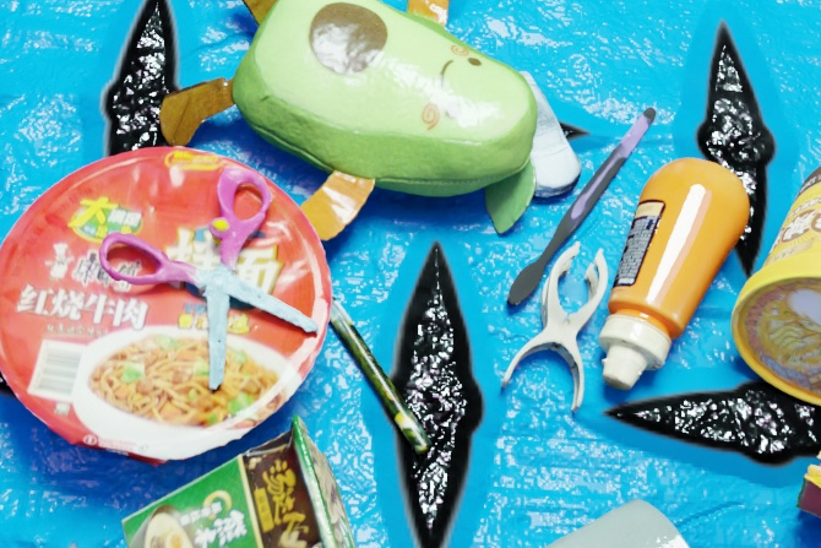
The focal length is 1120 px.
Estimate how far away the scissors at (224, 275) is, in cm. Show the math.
Edges: (221, 170), (315, 334)
Physical span across the line of sight ≈ 10.4 cm
Span in the image = √((315 − 221)² + (334 − 170)²) = 189 px
Distance from the camera = focal length × physical span ÷ span in the image = 1120 × 10.4 ÷ 189 = 61.6 cm
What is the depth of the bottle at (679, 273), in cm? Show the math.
Edges: (729, 169), (603, 380)
Physical span across the line of sight ≈ 14.9 cm
Span in the image = √((729 − 603)² + (380 − 169)²) = 246 px
Distance from the camera = focal length × physical span ÷ span in the image = 1120 × 14.9 ÷ 246 = 67.8 cm
